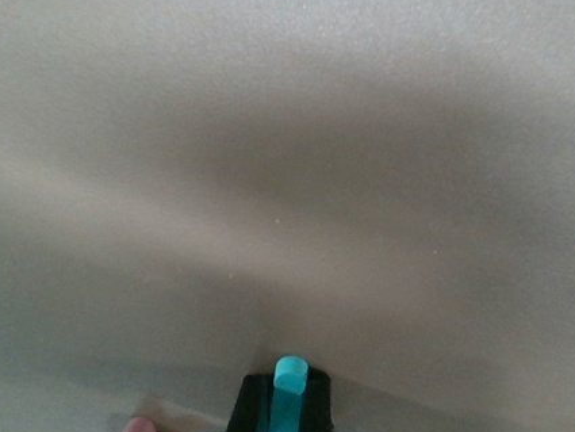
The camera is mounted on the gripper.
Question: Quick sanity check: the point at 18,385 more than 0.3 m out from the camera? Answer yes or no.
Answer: no

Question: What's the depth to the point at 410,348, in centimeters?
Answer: Maybe 14.9 cm.

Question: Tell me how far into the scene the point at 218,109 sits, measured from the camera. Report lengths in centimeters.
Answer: The camera is 13.2 cm from the point at 218,109.

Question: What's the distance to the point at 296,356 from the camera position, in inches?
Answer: I'd estimate 6.1 in.

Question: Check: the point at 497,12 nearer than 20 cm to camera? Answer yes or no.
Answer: yes

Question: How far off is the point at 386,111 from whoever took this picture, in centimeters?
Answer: About 12.8 cm.

